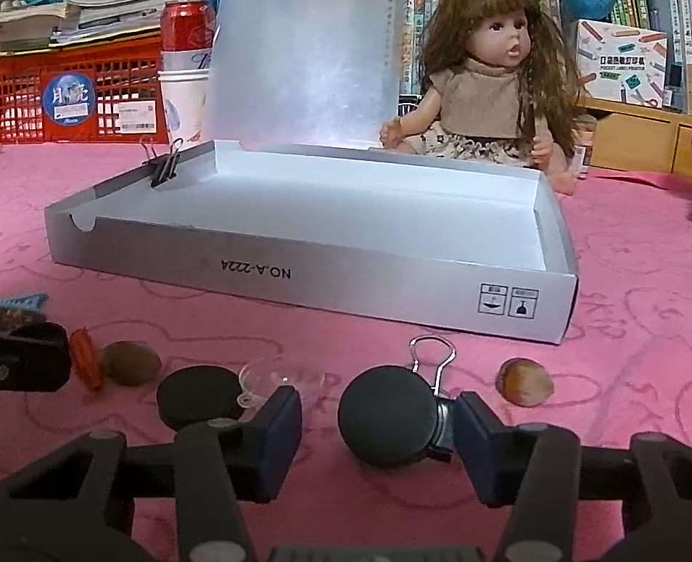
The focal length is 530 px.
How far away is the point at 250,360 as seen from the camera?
9.03 inches

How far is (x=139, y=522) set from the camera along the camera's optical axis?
0.138 metres

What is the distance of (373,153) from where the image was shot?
46.6 centimetres

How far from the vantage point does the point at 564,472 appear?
0.245 ft

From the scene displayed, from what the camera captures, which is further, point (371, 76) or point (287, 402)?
point (371, 76)

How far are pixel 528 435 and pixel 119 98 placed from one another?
73.6cm

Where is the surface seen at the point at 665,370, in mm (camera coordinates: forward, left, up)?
(224, -152, -44)

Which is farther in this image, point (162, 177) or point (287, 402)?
point (162, 177)

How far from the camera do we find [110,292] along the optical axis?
279 mm

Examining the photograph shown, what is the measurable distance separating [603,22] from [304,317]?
0.549 m

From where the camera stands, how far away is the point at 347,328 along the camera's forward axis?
0.255 m

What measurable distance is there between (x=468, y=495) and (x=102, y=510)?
12.7 cm

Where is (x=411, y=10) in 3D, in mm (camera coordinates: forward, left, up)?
(597, -77, 329)

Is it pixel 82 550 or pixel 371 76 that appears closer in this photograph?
pixel 82 550

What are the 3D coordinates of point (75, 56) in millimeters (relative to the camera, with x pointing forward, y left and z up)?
(659, 393, 317)

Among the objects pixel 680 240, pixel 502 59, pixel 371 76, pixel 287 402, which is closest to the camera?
pixel 287 402

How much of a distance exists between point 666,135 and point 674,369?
473mm

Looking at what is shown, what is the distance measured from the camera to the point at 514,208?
43.2cm

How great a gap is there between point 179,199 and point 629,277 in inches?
13.64

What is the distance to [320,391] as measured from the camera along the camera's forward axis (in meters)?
0.211

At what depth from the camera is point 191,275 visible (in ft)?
0.923

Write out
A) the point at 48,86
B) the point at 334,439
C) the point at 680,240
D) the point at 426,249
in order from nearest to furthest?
the point at 334,439
the point at 426,249
the point at 680,240
the point at 48,86

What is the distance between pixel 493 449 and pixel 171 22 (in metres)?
0.613
